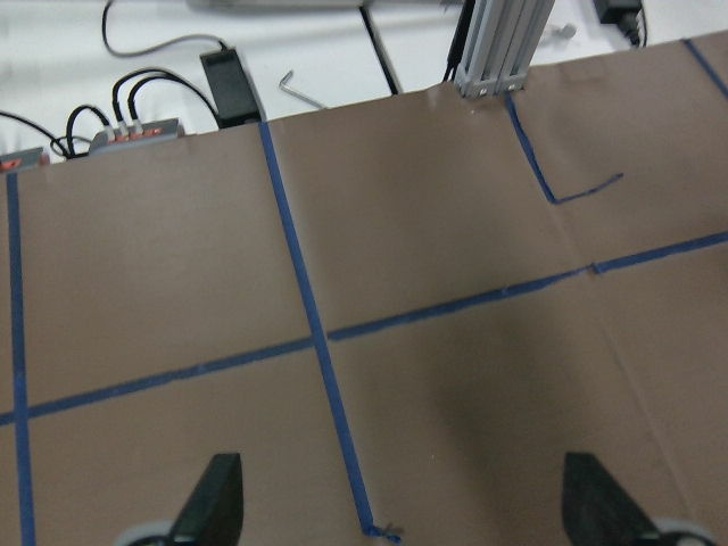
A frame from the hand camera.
<question>If I drew a straight line from the surface at (207,88) to the surface at (158,286), how long would it be in centimetres?</question>
<answer>The distance is about 27.2 cm.</answer>
<question>Assess if the surface at (206,400) is at a larger distance from the camera than the surface at (207,88). (Y/N)</question>
<answer>N</answer>
<question>what is distance of the surface at (158,286) to the camera
Answer in centimetres.</question>
<answer>I'd say 45.4 cm.</answer>
<question>The surface at (555,388) is how far from the surface at (80,347) in centimetres?</question>
<answer>I'd say 39.0 cm.</answer>
<question>Along the viewing direction, how far away is the surface at (135,281) in centimetres?</question>
<answer>45.5 cm.</answer>
